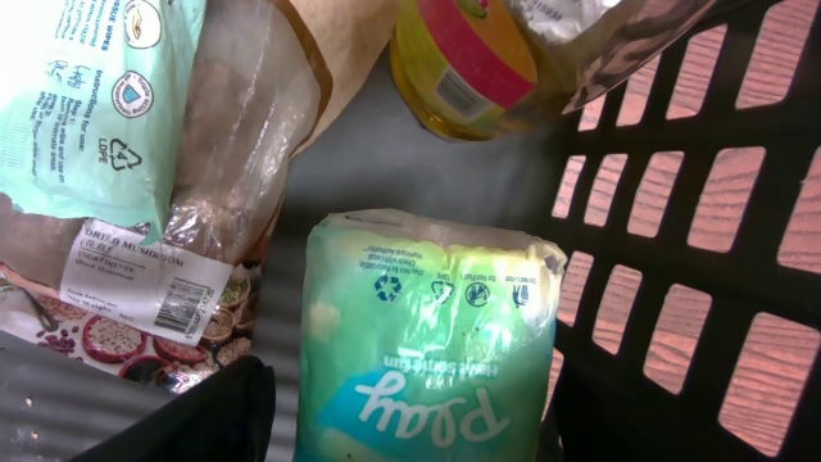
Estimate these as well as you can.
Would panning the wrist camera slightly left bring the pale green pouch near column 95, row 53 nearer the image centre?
Yes.

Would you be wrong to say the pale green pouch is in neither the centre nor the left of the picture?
Yes.

